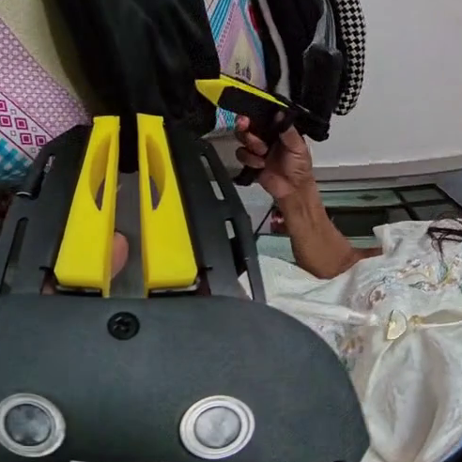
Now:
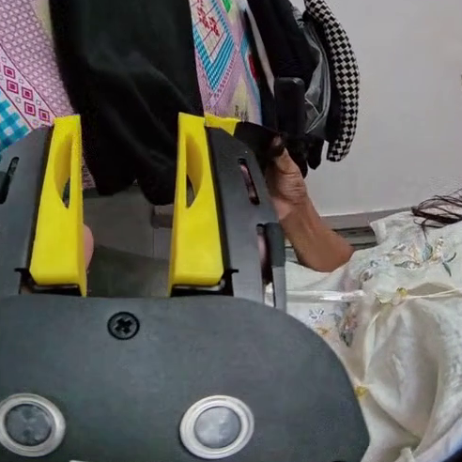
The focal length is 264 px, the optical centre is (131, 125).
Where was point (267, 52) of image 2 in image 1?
[268, 1]
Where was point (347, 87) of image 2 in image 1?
[353, 39]
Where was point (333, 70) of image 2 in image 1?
[339, 20]
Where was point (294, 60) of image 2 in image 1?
[297, 10]
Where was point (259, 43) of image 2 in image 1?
out of view
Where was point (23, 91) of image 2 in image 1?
out of view
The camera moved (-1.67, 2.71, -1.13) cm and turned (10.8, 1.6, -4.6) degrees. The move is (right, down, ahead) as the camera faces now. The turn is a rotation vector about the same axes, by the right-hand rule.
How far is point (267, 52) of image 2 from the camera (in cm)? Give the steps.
Match in image 1: (268, 1)
Lens distortion: too large to triangulate
Estimated depth ≈ 67.5 cm
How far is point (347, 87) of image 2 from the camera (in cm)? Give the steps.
Match in image 1: (353, 39)
Lens distortion: too large to triangulate
Estimated depth ≈ 54.5 cm
